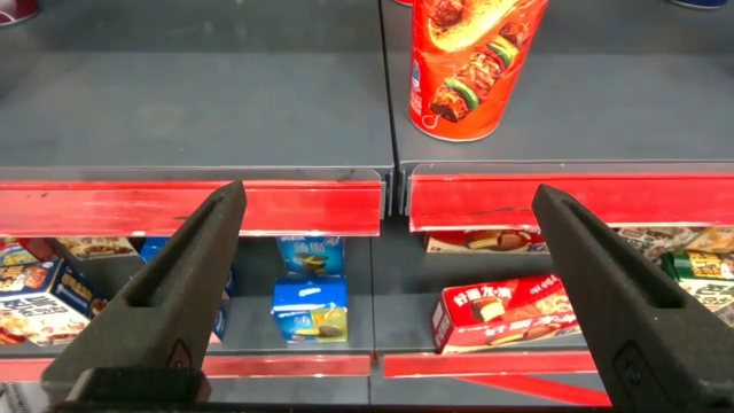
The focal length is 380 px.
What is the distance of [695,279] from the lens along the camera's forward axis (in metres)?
0.48

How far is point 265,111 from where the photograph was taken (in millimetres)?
281

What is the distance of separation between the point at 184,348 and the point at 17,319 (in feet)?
1.95

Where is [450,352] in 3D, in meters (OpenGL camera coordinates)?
(0.123, -0.213, -0.544)

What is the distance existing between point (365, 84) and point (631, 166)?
197mm

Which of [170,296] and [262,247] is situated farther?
[262,247]

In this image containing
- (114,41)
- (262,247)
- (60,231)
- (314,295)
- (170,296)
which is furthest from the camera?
(262,247)

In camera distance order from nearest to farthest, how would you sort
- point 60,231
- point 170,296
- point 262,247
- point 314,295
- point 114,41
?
point 170,296 → point 60,231 → point 114,41 → point 314,295 → point 262,247

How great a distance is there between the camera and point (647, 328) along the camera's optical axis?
0.07m

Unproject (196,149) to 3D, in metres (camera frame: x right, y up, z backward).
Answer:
(-0.116, 0.039, -0.256)

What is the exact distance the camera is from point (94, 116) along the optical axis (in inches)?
10.93

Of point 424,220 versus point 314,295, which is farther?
point 314,295

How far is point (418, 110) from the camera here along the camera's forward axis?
25.3cm

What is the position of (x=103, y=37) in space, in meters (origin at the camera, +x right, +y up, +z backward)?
(-0.243, 0.157, -0.346)

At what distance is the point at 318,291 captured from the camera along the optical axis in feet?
1.58

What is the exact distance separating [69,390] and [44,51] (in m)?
0.40

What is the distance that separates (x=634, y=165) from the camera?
0.24 metres

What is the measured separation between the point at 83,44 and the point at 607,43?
0.47 meters

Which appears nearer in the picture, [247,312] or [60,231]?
[60,231]

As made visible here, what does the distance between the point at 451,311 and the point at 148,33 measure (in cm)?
46.2

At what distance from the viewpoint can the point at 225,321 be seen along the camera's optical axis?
1.884 ft

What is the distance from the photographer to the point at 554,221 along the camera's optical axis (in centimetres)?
11.5

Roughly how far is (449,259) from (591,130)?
405 mm
